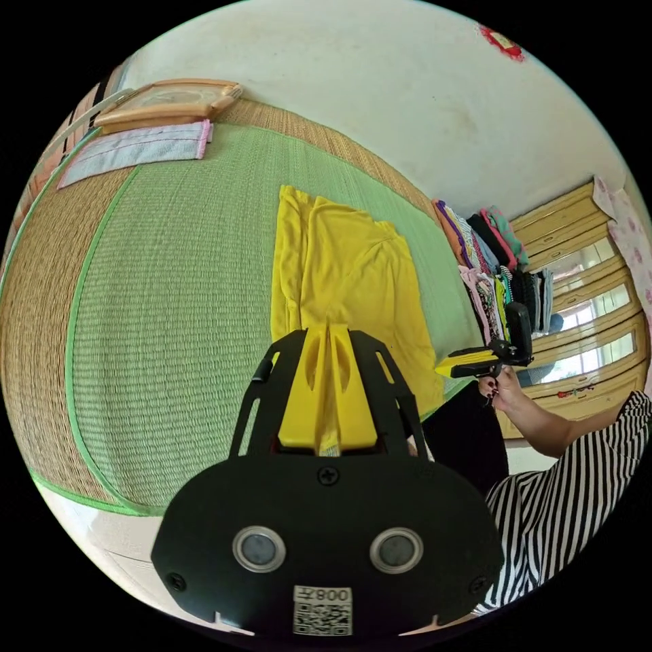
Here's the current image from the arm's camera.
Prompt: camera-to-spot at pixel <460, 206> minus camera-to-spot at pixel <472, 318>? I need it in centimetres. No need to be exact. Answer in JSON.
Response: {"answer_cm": 25}

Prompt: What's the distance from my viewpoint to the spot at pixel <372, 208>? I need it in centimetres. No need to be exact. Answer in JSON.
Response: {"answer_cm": 46}

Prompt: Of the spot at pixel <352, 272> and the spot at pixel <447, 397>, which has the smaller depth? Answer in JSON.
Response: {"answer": "spot at pixel <352, 272>"}

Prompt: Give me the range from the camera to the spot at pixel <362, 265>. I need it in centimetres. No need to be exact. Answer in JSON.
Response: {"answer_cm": 32}

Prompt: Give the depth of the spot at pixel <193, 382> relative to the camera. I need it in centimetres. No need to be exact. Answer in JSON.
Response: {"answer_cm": 16}

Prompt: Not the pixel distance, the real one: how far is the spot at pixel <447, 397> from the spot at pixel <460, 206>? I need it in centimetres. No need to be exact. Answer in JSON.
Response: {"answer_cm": 134}

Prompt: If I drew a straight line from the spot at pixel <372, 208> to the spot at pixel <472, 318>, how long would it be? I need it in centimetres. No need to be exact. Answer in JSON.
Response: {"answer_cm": 66}

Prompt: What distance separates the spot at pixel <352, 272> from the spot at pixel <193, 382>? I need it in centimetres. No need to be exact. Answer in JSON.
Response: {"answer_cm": 27}

